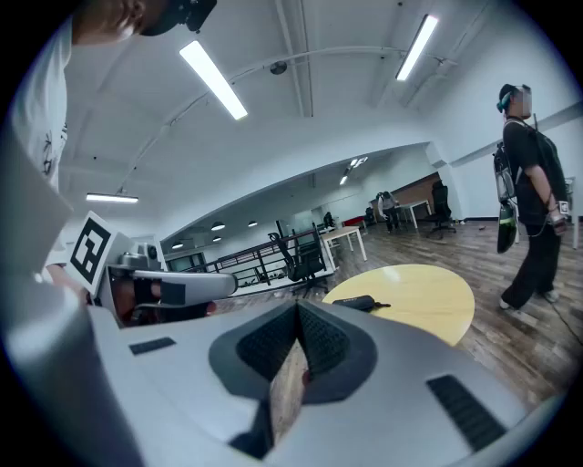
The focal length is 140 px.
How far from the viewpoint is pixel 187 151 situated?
8.448 feet

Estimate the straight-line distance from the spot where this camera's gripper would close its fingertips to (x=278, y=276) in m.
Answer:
3.310

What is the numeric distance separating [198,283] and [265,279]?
126.79 inches

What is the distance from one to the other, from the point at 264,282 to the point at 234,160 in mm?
2975

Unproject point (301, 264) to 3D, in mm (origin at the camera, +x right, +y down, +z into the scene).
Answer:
(91, 547, 2206)

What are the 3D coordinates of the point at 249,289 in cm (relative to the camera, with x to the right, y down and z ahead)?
(-113.4, 144.3, 311.4)

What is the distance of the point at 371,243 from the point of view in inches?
153.51

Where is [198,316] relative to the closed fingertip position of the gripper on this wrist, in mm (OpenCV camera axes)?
(-104, 46, 16)

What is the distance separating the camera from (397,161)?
3972 millimetres

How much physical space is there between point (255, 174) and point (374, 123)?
3.013m

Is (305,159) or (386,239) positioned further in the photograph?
(386,239)

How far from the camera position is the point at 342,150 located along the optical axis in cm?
258.1

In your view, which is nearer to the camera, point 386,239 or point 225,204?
point 225,204

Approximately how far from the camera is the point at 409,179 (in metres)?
3.731

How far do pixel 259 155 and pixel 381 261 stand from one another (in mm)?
3384

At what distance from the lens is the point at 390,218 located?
424.4cm

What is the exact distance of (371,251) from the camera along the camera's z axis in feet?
10.736

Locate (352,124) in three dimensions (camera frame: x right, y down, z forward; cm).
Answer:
(126.8, -238.3, 250.4)

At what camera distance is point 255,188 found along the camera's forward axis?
2834 millimetres

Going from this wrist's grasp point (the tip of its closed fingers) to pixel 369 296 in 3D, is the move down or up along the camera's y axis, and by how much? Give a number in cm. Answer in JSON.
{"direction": "down", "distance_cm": 20.1}

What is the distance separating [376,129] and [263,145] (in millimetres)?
2598

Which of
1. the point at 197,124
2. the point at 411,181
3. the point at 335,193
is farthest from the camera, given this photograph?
the point at 335,193

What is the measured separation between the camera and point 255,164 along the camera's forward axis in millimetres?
2752

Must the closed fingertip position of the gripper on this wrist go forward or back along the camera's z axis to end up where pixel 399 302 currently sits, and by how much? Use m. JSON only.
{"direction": "forward", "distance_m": 0.286}

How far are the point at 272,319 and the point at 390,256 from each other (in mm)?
3133

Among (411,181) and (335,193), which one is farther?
(335,193)

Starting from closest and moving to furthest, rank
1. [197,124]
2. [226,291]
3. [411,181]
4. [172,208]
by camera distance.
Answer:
[226,291]
[197,124]
[172,208]
[411,181]
